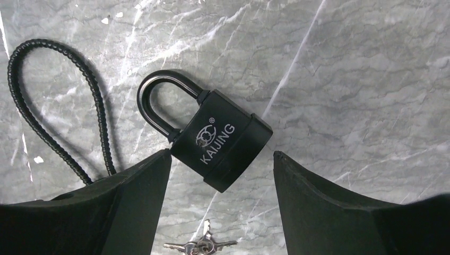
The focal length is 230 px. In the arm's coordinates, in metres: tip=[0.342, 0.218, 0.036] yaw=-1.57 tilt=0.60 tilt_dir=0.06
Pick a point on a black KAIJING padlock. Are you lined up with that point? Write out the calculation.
Black KAIJING padlock: pixel (224, 137)
Spot straight below the gripper: (220, 154)
Offset right in the image ~ 0.003 m
Offset up in the image ~ 0.011 m
Image right, in the arm's axes = (cos(yaw), sin(yaw)) = (cos(-1.57), sin(-1.57)) = (0.001, -1.000)
Image up, in the arm's axes = (-sin(yaw), cos(yaw)) = (1.000, 0.001)
Move = offset right * image right + offset up * image up = 0.003 * (0.001, -1.000) + 0.011 * (1.000, 0.001) = (0.011, -0.003) m
Goal = tip + move = (0.342, 0.218) + (0.011, -0.003) = (0.353, 0.215) m
Length of the move = sqrt(0.011**2 + (-0.003)**2) = 0.011 m
Lined up (within 0.02 m)? 0.011 < 0.02, so yes
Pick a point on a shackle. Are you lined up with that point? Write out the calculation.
Shackle: pixel (169, 76)
Spot straight below the gripper: (220, 154)
Offset right in the image ~ -0.035 m
Offset up in the image ~ 0.048 m
Image right, in the arm's axes = (cos(yaw), sin(yaw)) = (cos(-1.57), sin(-1.57)) = (0.001, -1.000)
Image up, in the arm's axes = (-sin(yaw), cos(yaw)) = (1.000, 0.001)
Move = offset right * image right + offset up * image up = -0.035 * (0.001, -1.000) + 0.048 * (1.000, 0.001) = (0.048, 0.035) m
Goal = tip + move = (0.342, 0.218) + (0.048, 0.035) = (0.390, 0.253) m
Length of the move = sqrt(0.048**2 + 0.035**2) = 0.059 m
Lined up (within 0.02 m)? 0.059 >= 0.02, so no
